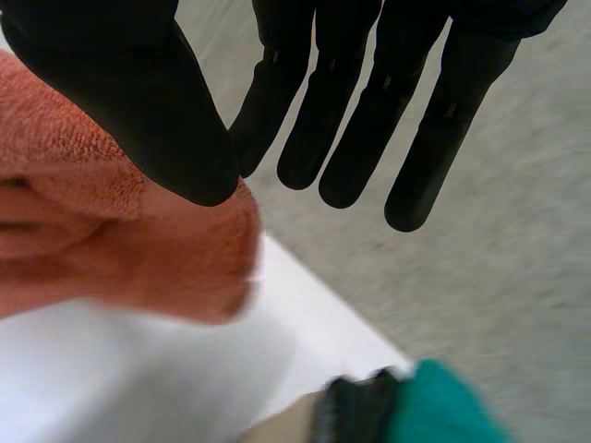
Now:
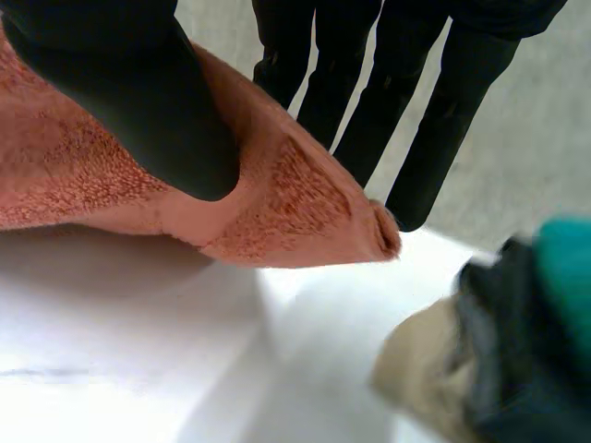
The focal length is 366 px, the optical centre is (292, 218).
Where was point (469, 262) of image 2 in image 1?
[341, 379]
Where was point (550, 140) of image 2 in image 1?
[470, 252]
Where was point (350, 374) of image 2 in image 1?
out of view
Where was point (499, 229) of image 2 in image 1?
[399, 318]
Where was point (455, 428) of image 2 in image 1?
out of view
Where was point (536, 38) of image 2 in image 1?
[486, 154]
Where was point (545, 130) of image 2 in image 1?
[468, 241]
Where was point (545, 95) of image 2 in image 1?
[478, 209]
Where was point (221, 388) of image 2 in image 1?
out of view
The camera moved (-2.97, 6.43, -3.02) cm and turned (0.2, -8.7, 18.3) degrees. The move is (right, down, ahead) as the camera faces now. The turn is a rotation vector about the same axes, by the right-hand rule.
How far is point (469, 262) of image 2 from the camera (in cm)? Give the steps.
In image 1: (341, 379)
Lens distortion: small
Corrected for the turn = (341, 379) rotated by (-0.2, 8.7, -18.3) degrees = (450, 354)
Disparity in y = 354 − 262 = 92 px
Pixels from centre = 354 − 218 = 136 px
Depth = (focal length × move down − pixels from centre × move ahead) / disparity = (366 × 6.43 − 136 × (-3.02)) / 92 = (2353.38 − (-410.72)) / 92 = 2764.1 / 92 = 30.0 cm
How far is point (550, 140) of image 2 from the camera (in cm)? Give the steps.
In image 1: (470, 252)
Lens distortion: small
Corrected for the turn = (470, 252) rotated by (-0.2, 8.7, -18.3) degrees = (546, 184)
Disparity in y = 184 − 140 = 44 px
Pixels from centre = 184 − 218 = -34 px
Depth = (focal length × move down − pixels from centre × move ahead) / disparity = (366 × 6.43 − (-34) × (-3.02)) / 44 = (2353.38 − 102.68) / 44 = 2250.7 / 44 = 51.2 cm
